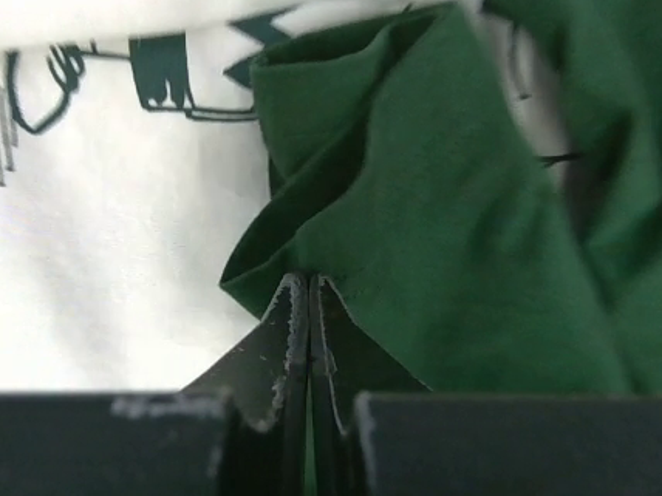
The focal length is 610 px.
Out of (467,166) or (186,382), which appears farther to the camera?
(186,382)

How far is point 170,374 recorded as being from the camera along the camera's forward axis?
0.591 feet

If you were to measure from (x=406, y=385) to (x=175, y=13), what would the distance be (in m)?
0.129

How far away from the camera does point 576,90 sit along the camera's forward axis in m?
0.157

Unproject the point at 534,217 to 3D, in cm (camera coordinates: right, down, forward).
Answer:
(5.4, -0.8, 16.1)

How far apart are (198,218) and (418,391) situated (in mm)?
110

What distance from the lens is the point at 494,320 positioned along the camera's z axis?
0.164 meters

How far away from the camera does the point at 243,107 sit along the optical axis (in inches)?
6.92

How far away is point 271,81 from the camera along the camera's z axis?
0.518 ft

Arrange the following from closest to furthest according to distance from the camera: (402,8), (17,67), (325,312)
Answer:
(325,312) → (17,67) → (402,8)

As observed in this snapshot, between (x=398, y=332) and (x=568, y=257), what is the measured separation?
50 millimetres

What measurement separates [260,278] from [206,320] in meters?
0.030

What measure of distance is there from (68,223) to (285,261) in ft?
0.208

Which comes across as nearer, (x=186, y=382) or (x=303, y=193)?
(x=303, y=193)

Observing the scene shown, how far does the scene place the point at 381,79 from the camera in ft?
0.520

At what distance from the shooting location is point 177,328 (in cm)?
17.9

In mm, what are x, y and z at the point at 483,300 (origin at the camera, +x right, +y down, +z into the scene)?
(41, 14, 164)

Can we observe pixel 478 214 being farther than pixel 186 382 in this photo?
No

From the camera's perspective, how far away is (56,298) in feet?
0.554

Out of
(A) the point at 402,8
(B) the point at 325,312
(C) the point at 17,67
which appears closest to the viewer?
(B) the point at 325,312

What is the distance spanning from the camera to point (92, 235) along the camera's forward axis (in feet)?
0.555

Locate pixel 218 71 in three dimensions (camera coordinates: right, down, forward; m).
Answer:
(-0.033, -0.051, 0.172)
